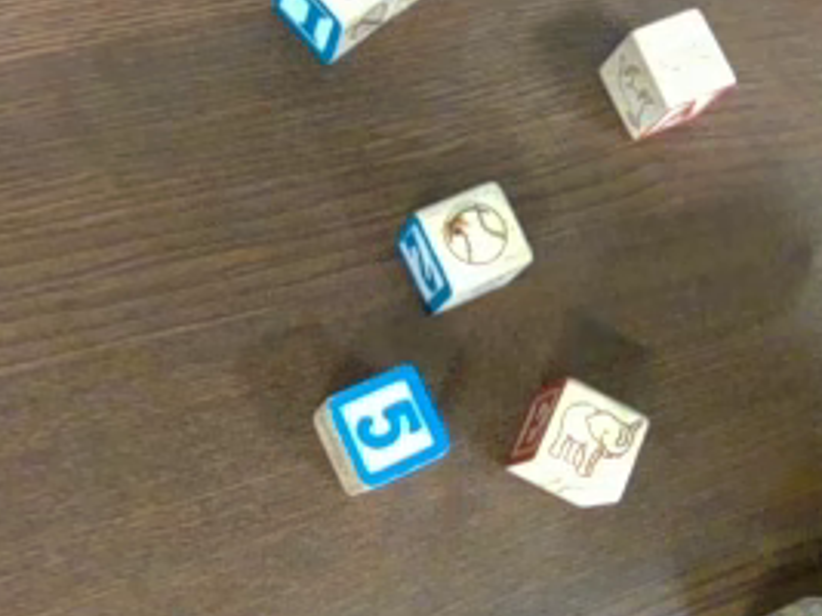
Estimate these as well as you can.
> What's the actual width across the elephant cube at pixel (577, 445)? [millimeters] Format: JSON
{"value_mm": 36}
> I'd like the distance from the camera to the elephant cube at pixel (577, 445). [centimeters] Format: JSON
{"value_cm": 31.5}
